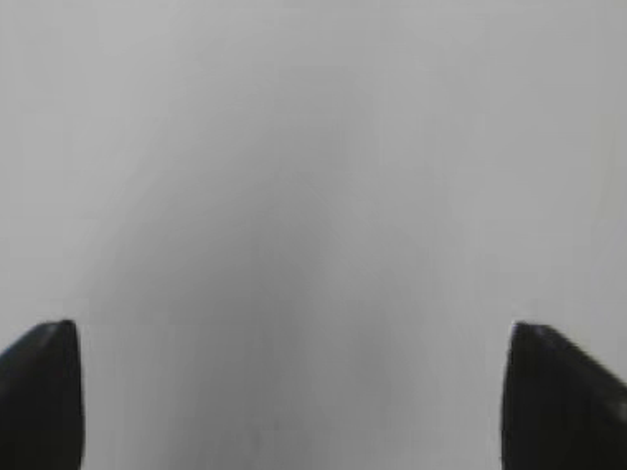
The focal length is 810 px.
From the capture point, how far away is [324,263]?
0.264m

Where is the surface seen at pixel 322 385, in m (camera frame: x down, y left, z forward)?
(0.045, -0.003, 0.250)

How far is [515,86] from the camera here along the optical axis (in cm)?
28.7

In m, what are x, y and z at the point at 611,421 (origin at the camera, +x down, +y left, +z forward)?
(0.020, -0.032, 0.092)

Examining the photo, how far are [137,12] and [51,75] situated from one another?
40 mm

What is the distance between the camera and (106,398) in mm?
249

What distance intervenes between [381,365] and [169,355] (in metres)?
0.066

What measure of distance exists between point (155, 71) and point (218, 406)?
4.78 inches

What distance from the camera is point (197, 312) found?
0.846ft

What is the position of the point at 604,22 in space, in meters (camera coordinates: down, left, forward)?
(-0.078, -0.106, 0.297)

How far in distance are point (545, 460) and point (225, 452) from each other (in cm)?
15.3

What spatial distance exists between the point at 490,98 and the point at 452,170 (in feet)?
0.105

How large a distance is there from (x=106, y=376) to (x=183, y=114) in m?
0.093

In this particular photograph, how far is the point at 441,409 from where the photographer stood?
0.816ft

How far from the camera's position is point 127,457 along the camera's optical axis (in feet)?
0.799

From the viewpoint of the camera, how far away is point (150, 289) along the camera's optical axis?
0.260 m

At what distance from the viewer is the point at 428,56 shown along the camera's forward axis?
29.1 centimetres

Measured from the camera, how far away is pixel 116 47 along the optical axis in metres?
0.292
